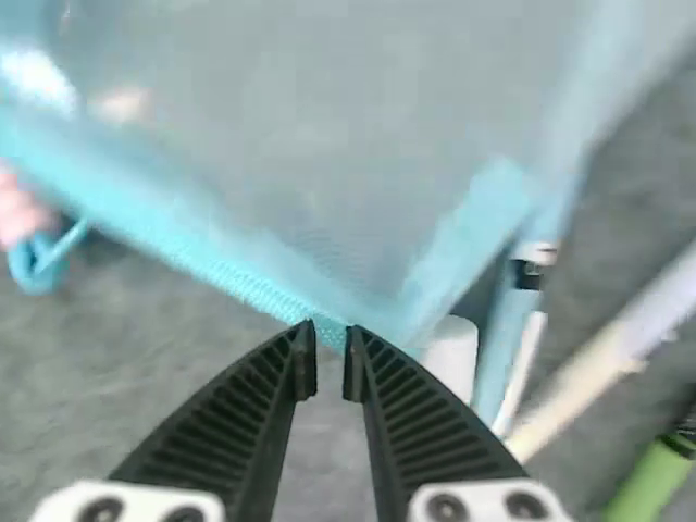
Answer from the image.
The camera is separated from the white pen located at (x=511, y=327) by 0.147m.
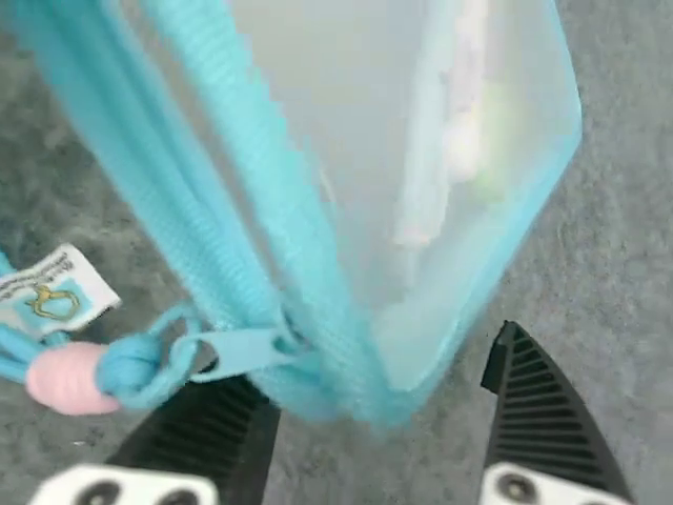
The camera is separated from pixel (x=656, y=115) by 0.256m.
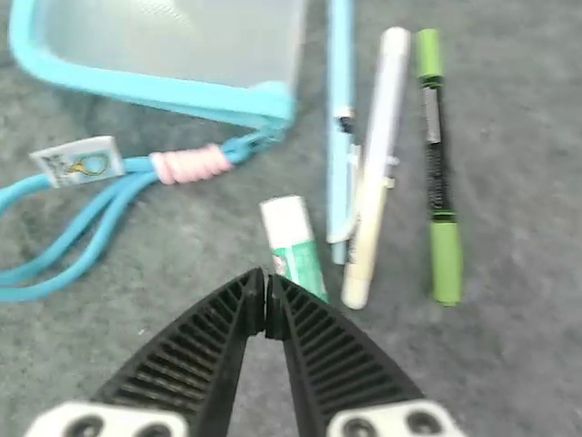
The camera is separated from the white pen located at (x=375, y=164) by 0.203m.
